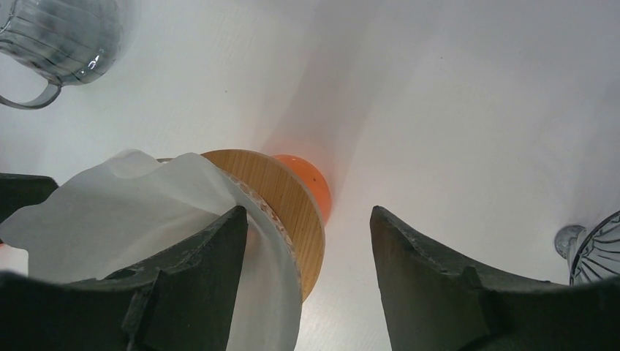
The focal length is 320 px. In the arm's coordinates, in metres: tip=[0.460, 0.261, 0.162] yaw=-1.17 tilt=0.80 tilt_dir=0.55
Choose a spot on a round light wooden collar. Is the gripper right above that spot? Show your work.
Round light wooden collar: at (263, 173)
Spot straight below the gripper: (314, 204)
Gap right in the image ≈ -0.026 m
Gap up in the image ≈ 0.016 m
Image right, in the arm's axes = (cos(yaw), sin(yaw)) = (cos(-1.17), sin(-1.17)) = (0.390, -0.921)
Image up, in the arm's axes = (-sin(yaw), cos(yaw)) = (0.921, 0.390)
Move = gap right × image right + gap up × image up = -0.026 × (0.390, -0.921) + 0.016 × (0.921, 0.390) = (0.005, 0.030) m
Target = tip + move = (0.460, 0.261) + (0.005, 0.030) = (0.465, 0.291) m
Distance to move = √(0.005² + 0.030²) = 0.030 m
Lined up (within 0.02 m)? 0.030 ≥ 0.02, so no
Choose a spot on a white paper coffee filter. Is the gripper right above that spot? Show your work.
White paper coffee filter: at (136, 204)
Spot straight below the gripper: (314, 204)
Gap right in the image ≈ -0.065 m
Gap up in the image ≈ 0.008 m
Image right, in the arm's axes = (cos(yaw), sin(yaw)) = (cos(-1.17), sin(-1.17)) = (0.390, -0.921)
Image up, in the arm's axes = (-sin(yaw), cos(yaw)) = (0.921, 0.390)
Move = gap right × image right + gap up × image up = -0.065 × (0.390, -0.921) + 0.008 × (0.921, 0.390) = (-0.018, 0.063) m
Target = tip + move = (0.460, 0.261) + (-0.018, 0.063) = (0.442, 0.324) m
Distance to move = √((-0.018)² + 0.063²) = 0.066 m
Lined up (within 0.02 m)? 0.066 ≥ 0.02, so no
